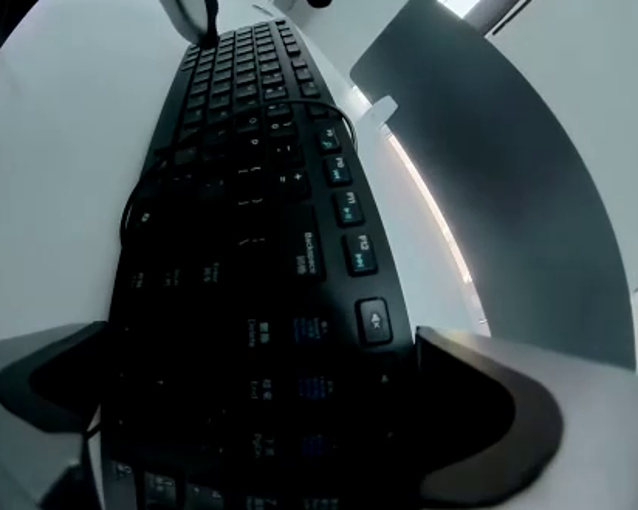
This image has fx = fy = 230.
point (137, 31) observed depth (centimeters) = 14
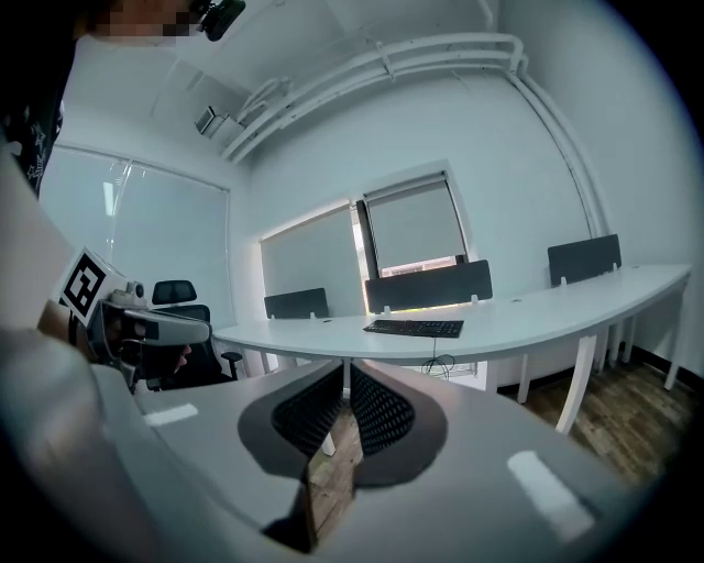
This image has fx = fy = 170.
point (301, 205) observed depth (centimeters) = 146
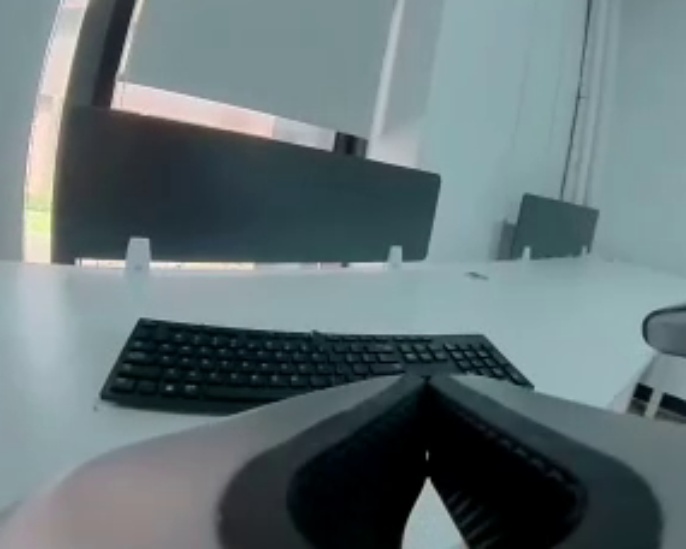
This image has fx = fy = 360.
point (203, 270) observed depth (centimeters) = 66
